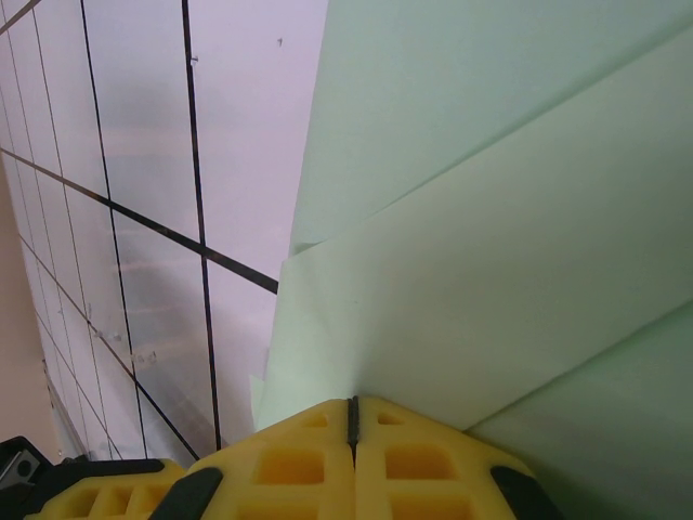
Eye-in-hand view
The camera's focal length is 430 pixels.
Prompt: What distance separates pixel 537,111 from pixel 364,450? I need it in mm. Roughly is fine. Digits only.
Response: 56

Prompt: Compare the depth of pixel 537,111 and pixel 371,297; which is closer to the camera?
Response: pixel 537,111

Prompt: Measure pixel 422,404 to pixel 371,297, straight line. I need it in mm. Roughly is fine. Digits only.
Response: 23

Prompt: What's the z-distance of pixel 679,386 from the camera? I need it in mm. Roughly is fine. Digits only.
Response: 51

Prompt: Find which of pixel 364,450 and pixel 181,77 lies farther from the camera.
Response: pixel 181,77

